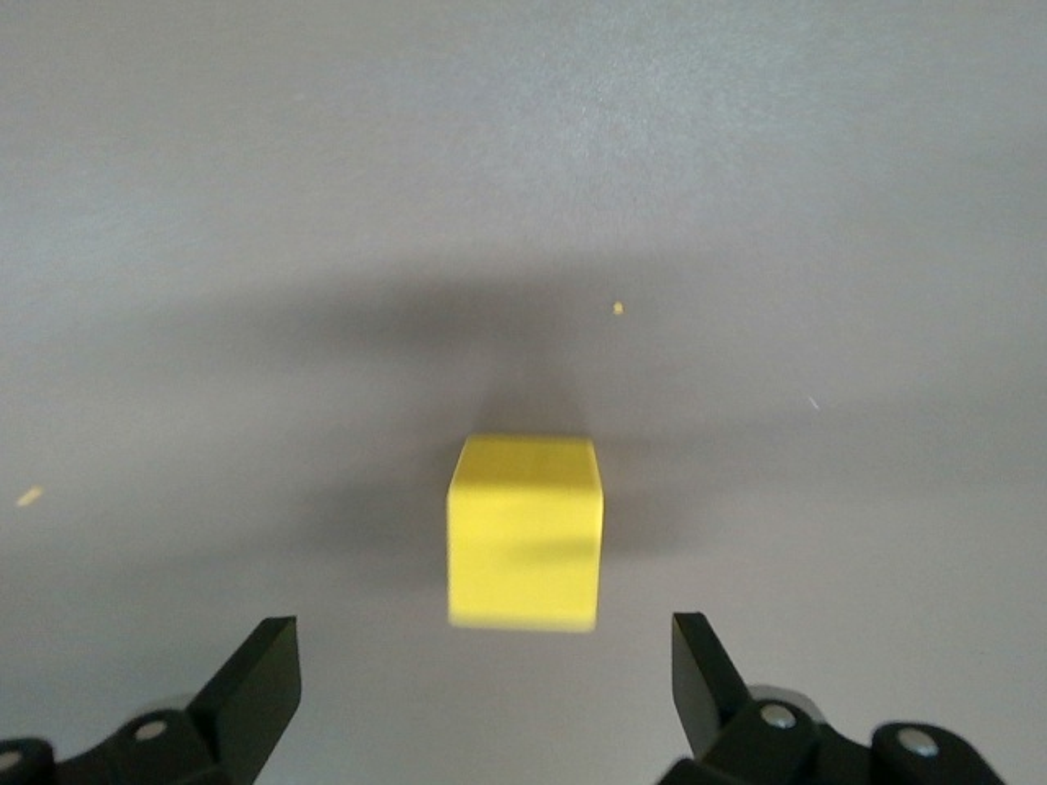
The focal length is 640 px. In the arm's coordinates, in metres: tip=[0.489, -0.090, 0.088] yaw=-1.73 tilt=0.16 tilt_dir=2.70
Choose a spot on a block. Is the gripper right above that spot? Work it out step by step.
Block: at (524, 530)
Spot straight below the gripper: (498, 543)
Error right in the image ~ 0.008 m
Error up in the image ~ 0.004 m
Image right, in the arm's axes = (cos(yaw), sin(yaw)) = (cos(-1.73), sin(-1.73)) = (-0.159, -0.987)
Image up, in the arm's axes = (-sin(yaw), cos(yaw)) = (0.987, -0.159)
Move = error right * image right + error up * image up = 0.008 * (-0.159, -0.987) + 0.004 * (0.987, -0.159) = (0.003, -0.009) m
New position = tip + move = (0.489, -0.090) + (0.003, -0.009) = (0.492, -0.099) m
Length of the move = sqrt(0.003**2 + (-0.009)**2) = 0.009 m
Lined up (within 0.02 m)? 0.009 < 0.02, so yes
